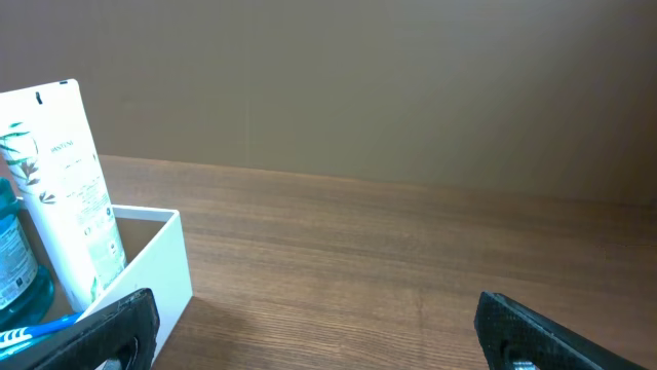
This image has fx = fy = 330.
- After a 18 centimeters push forward along its pointing axis, is the end effector still shy of the tube at (67, 185)? True or false?
- false
- How far should you strafe to line up with the tube at (67, 185)?
- Around 18.5 centimeters left.
